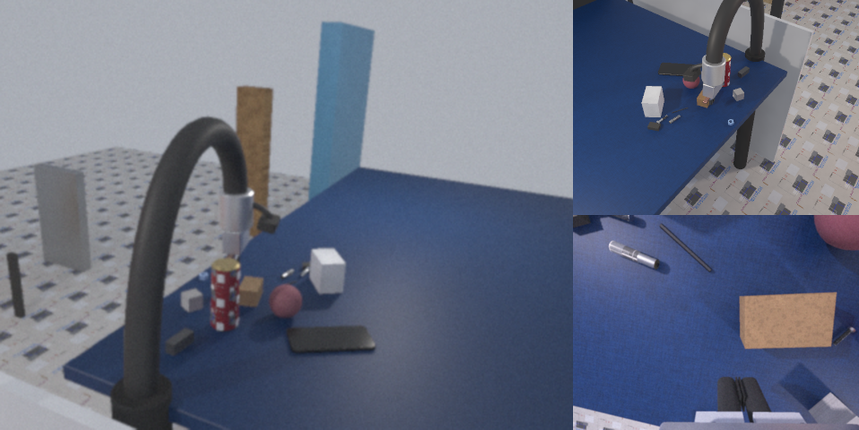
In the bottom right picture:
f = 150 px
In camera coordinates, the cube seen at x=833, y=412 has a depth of 14.4 cm.
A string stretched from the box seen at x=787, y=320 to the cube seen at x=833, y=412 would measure 11.4 cm.
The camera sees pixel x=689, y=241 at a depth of 13.7 cm.
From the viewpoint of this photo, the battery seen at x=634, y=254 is 13.2 cm away.
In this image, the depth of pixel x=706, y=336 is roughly 15.4 cm.
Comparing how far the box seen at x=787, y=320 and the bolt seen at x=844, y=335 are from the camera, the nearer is the box.
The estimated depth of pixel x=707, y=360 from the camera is 15.8 cm.
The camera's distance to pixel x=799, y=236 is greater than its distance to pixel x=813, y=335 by 2.1 cm.
